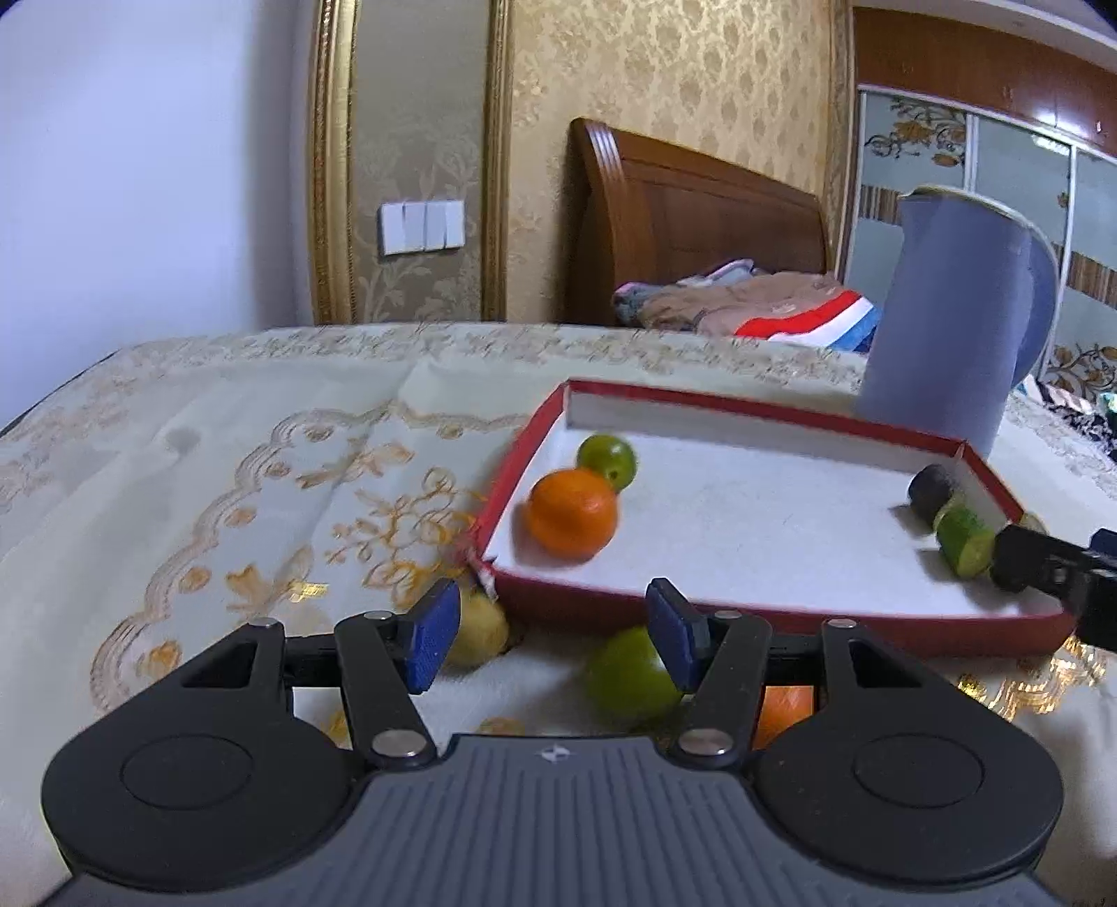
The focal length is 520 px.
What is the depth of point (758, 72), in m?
1.473
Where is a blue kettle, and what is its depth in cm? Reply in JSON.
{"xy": [967, 316], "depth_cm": 31.1}
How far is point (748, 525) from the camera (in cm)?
27.3
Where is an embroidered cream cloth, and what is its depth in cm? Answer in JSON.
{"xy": [300, 476], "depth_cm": 29.4}
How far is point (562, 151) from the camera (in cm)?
105.2
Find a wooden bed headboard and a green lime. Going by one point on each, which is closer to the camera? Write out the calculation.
Wooden bed headboard: pixel (669, 212), depth: about 125.2 cm
Green lime: pixel (602, 455), depth: about 27.8 cm
Depths: 27.8 < 125.2
Closer: green lime
